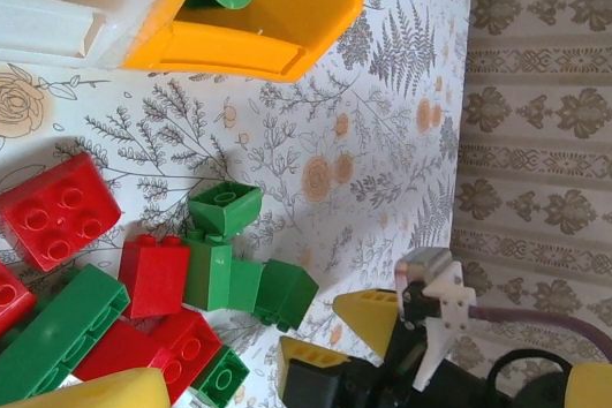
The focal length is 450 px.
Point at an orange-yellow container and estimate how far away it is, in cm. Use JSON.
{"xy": [308, 0], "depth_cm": 25.9}
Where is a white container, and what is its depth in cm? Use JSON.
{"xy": [100, 9], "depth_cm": 16.7}
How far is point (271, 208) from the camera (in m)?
0.333
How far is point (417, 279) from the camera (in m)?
0.263
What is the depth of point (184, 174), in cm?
26.3
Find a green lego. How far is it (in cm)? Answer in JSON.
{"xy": [224, 209], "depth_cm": 25.2}
